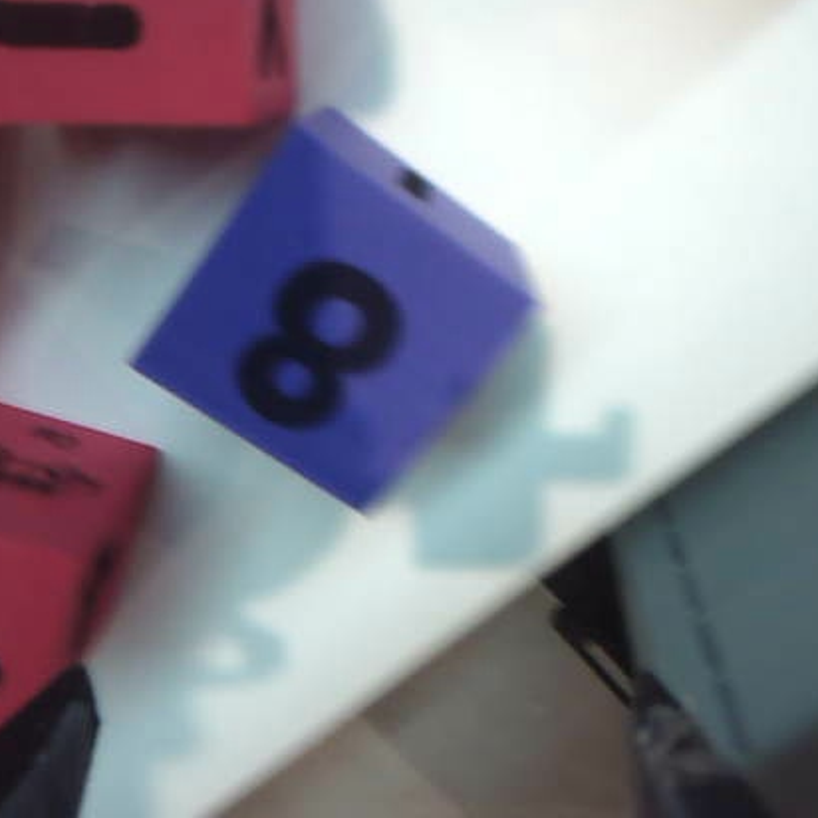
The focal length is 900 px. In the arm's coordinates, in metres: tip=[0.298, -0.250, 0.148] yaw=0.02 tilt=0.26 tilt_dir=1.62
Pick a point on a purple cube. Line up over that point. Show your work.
Purple cube: pixel (334, 306)
Going straight down, the gripper lands at: (398, 471)
Gap right in the picture ≈ -0.010 m
Gap up in the picture ≈ 0.030 m
Picture right, in the arm's axes = (cos(yaw), sin(yaw)) = (cos(0.02), sin(0.02)) = (1.000, 0.020)
Picture up, in the arm's axes = (-sin(yaw), cos(yaw)) = (-0.020, 1.000)
Move = gap right × picture right + gap up × picture up = -0.010 × (1.000, 0.020) + 0.030 × (-0.020, 1.000) = (-0.011, 0.030) m
Target = tip + move = (0.298, -0.250) + (-0.011, 0.030) = (0.287, -0.220) m
Distance to move = √((-0.011)² + 0.030²) = 0.032 m
Lined up before moving (within 0.02 m)? 0.032 ≥ 0.02, so no
